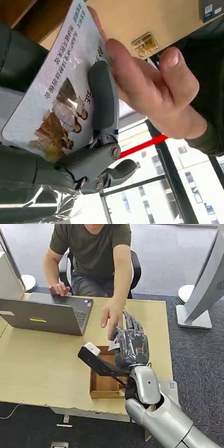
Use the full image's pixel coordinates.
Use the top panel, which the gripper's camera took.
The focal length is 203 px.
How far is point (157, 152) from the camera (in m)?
3.316
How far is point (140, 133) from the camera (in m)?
3.597
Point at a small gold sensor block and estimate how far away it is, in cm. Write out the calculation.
Location: (144, 44)
Edges: (136, 51), (155, 39)
Size in the image = √((155 − 136)² + (51 − 39)²) = 22 px
Physical size ≈ 5.7 cm
Distance from the camera = focal length × physical size / size in the image = 203 × 5.7 / 22 = 52.6 cm
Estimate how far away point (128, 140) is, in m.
3.669
